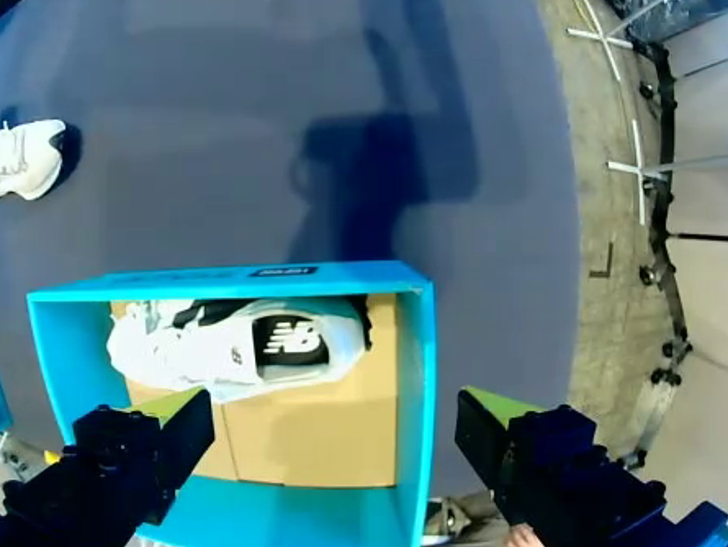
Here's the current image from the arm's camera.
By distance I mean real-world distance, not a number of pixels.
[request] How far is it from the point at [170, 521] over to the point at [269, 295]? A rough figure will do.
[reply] About 0.34 m apart.
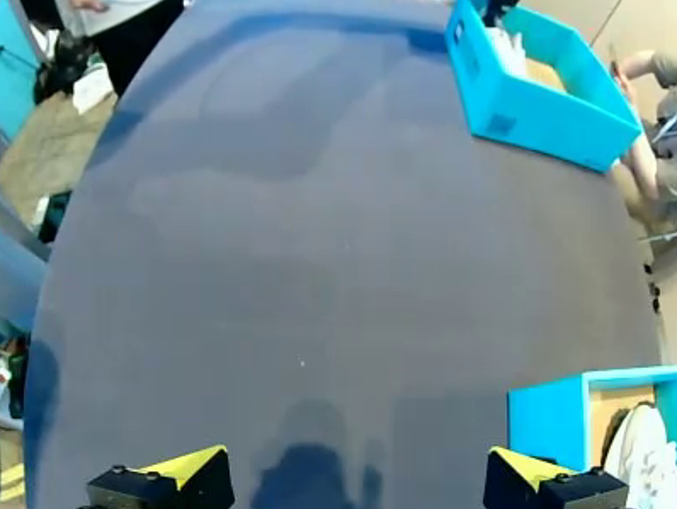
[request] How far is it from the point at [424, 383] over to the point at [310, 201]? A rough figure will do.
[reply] About 0.27 m apart.
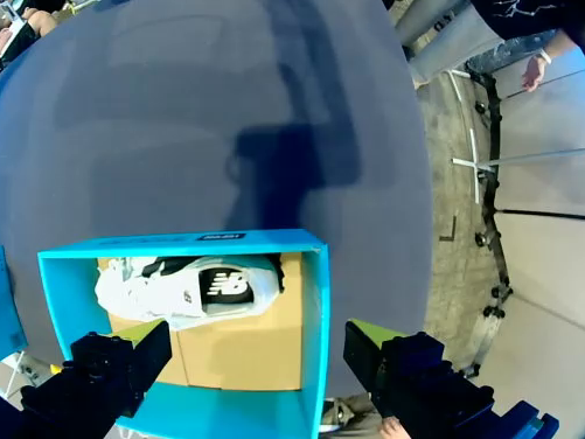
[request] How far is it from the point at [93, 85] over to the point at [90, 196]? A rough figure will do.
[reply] About 0.23 m apart.
